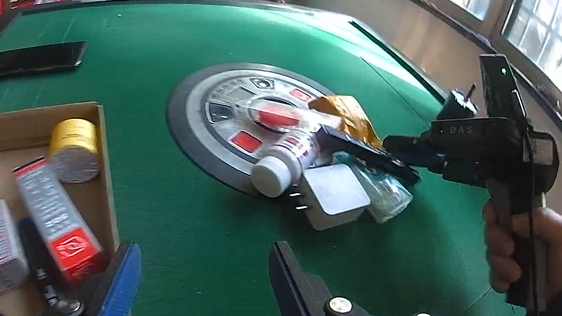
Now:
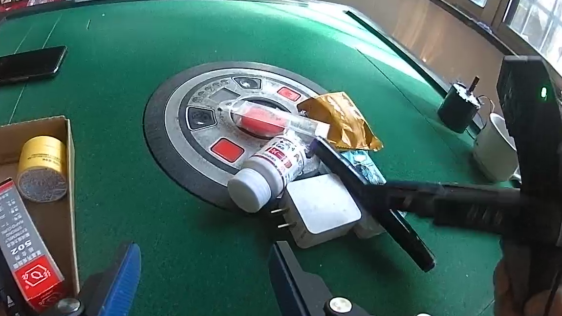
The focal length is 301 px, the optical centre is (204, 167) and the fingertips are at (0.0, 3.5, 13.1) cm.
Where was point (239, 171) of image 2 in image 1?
[261, 159]
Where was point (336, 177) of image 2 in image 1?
[347, 167]
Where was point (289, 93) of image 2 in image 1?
[299, 94]
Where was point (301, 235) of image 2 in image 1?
[316, 217]
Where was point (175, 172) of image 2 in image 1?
[199, 159]
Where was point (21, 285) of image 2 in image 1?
[57, 256]
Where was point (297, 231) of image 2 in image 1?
[313, 214]
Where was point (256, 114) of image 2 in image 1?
[273, 109]
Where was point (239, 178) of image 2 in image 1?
[262, 164]
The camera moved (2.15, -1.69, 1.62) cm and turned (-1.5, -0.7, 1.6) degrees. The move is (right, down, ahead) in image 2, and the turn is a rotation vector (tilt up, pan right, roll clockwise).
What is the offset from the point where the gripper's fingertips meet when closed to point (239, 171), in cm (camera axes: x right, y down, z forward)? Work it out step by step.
Match in image 1: (261, 159)
Lens distortion: small
Without the rotation = (261, 159) rotated by (1.5, 0.7, -1.6) degrees = (265, 149)
Disparity in x = 265 - 239 = 26 px
Pixels from centre = 265 - 204 = 61 px
Depth = (focal length * move right - pixels from centre * move ahead) / disparity = (301 * 2.15 - 61 * 1.62) / 26 = (647.15 - 98.82) / 26 = 548.33 / 26 = 21.1 cm
Right of the camera = (x - centre x) * depth / focal length = (239 - 204) * 21.1 / 301 = 2.5 cm
Down from the camera = (y - centre y) * depth / focal length = (171 - 167) * 21.1 / 301 = 0.3 cm
From the fingertips = (right, down, depth) - fingertips = (2.5, 0.3, 21.1) - (0.0, 3.5, 13.1) = (2.5, -3.2, 8.0) cm
Between the fingers? no
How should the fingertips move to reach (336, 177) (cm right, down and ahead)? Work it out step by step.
Match in image 1: (347, 167)
Lens distortion: large, but it has little effect on this depth
Without the rotation = (347, 167) rotated by (1.5, 0.7, -1.6) degrees = (351, 155)
Disparity in y = 155 - 177 = -22 px
Pixels from centre = 155 - 167 = -12 px
Depth = (focal length * move down - pixels from centre * move ahead) / disparity = (301 * (-1.69) - (-12) * 1.62) / (-22) = (-508.69 - (-19.44)) / (-22) = -489.25 / (-22) = 22.2 cm
Right of the camera ≈ 10.5 cm
Down from the camera ≈ 0.8 cm
From the fingertips = (right, down, depth) - fingertips = (10.5, 0.8, 22.2) - (0.0, 3.5, 13.1) = (10.5, -2.7, 9.1) cm
Between the fingers? no
